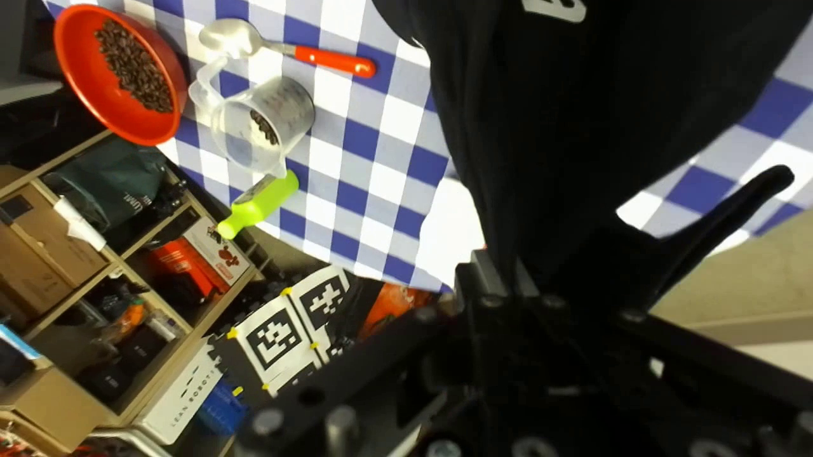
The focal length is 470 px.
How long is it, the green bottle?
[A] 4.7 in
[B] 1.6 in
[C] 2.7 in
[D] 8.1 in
A
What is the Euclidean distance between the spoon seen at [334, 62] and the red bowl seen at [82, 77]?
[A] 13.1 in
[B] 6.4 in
A
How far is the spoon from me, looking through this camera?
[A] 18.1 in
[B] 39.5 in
A
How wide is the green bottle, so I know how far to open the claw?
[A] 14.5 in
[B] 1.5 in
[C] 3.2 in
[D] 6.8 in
B
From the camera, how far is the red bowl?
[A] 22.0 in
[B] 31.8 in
A
